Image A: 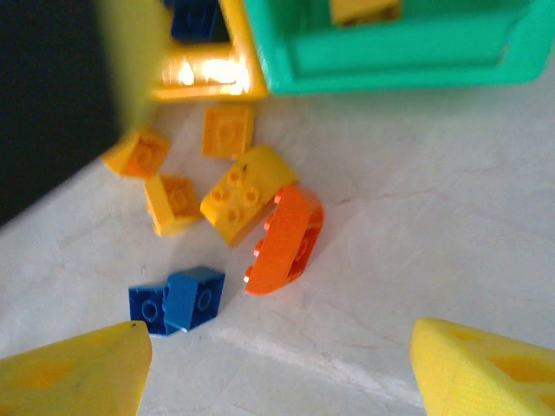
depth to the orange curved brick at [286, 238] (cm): 18
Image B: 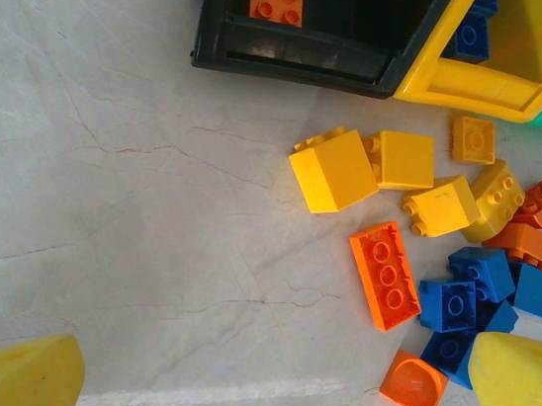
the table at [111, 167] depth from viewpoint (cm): 20
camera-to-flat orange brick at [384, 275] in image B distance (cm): 25
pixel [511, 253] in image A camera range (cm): 16
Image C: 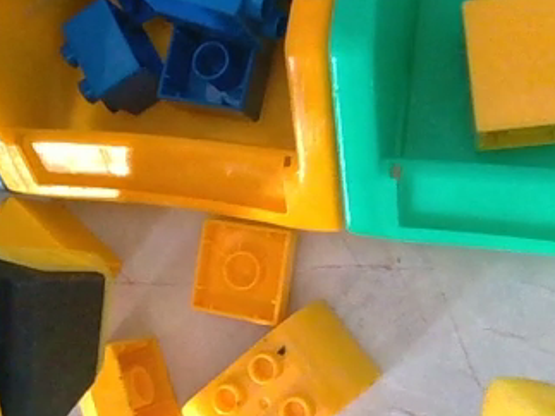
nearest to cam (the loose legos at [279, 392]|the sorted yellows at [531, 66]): sorted yellows
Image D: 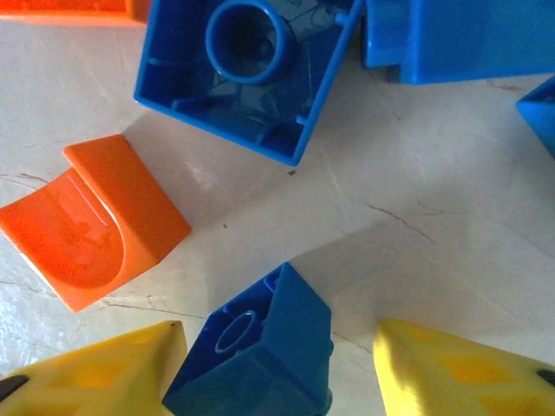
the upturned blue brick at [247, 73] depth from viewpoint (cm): 6
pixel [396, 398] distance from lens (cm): 8
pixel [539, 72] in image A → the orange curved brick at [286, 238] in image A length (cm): 13
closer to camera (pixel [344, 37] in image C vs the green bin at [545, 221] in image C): pixel [344, 37] in image C
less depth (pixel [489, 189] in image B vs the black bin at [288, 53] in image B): black bin at [288, 53] in image B
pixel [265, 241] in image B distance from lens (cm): 23
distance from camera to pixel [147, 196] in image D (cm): 8
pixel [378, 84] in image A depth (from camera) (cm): 16
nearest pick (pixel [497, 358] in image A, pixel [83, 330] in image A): pixel [497, 358] in image A
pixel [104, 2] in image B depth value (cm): 20
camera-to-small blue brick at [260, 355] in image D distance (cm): 6
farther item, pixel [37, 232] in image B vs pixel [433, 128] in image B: pixel [433, 128] in image B
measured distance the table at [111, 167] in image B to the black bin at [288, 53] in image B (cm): 11
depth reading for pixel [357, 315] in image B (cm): 25
